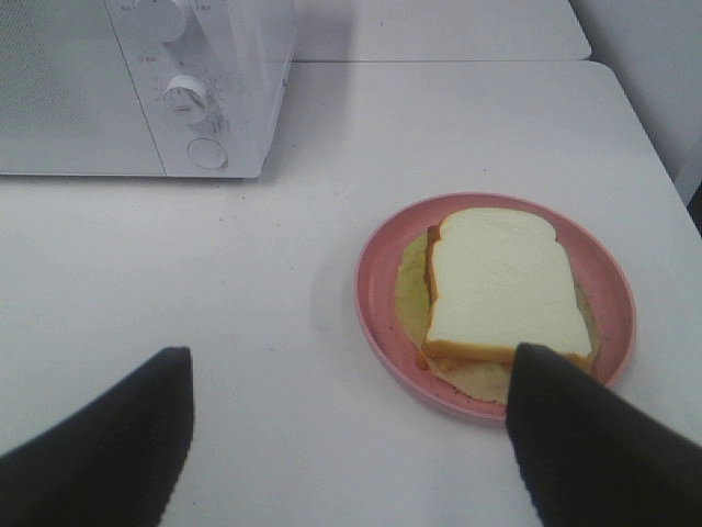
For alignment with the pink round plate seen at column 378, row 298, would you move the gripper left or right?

right

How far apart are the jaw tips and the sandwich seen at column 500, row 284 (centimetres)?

approx. 29.5cm

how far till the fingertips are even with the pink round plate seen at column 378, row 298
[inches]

approx. 11.6in

